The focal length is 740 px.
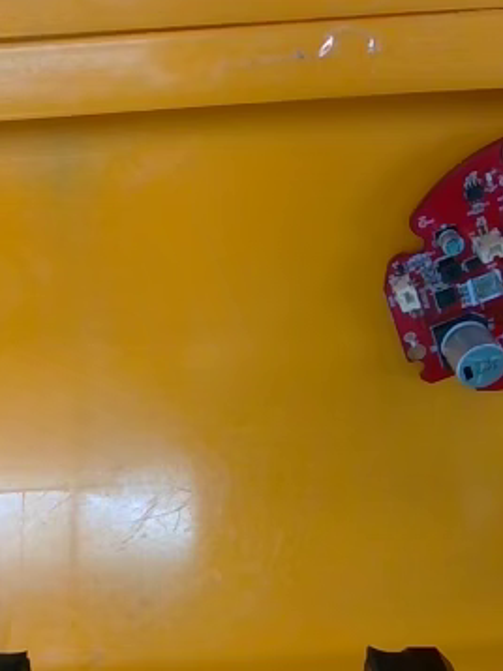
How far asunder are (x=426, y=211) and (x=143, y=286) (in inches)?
3.50

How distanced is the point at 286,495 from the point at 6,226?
136 mm

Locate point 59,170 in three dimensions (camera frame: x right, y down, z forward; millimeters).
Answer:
(-57, -49, 216)

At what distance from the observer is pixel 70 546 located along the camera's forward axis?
0.276 metres

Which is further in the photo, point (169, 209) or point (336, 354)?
point (336, 354)

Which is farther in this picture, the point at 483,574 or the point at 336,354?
the point at 483,574

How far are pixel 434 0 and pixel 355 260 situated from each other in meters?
0.098

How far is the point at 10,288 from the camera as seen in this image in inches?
9.07

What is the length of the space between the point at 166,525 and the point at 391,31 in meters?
0.192

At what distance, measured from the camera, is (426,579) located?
0.295 metres

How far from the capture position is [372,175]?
0.732ft

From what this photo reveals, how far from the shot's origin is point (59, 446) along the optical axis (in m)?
0.257

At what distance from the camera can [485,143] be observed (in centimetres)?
22.1

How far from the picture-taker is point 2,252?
225 millimetres

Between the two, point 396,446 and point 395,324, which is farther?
point 396,446

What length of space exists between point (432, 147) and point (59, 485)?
0.170m

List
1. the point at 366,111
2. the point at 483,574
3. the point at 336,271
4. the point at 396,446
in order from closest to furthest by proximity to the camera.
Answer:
the point at 366,111, the point at 336,271, the point at 396,446, the point at 483,574

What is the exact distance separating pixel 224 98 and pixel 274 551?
0.614ft

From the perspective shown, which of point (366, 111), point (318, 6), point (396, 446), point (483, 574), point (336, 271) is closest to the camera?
point (318, 6)

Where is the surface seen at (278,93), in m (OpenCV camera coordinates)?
(0.005, -0.049, 0.150)

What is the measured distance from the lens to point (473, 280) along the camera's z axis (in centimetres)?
23.0

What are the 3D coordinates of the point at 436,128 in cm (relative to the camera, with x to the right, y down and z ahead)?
(5.4, -6.0, 21.9)

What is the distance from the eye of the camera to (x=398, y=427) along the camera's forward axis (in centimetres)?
26.3
